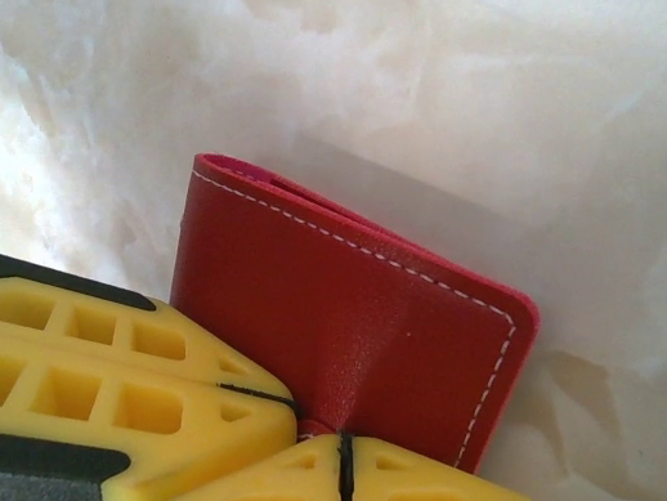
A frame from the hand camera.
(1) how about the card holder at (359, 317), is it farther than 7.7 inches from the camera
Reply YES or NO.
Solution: NO.
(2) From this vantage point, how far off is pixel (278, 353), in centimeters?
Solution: 10.0
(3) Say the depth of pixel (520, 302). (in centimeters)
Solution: 7.3
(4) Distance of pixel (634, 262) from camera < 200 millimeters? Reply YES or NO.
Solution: YES.
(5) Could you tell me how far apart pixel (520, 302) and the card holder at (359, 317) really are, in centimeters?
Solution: 2.7
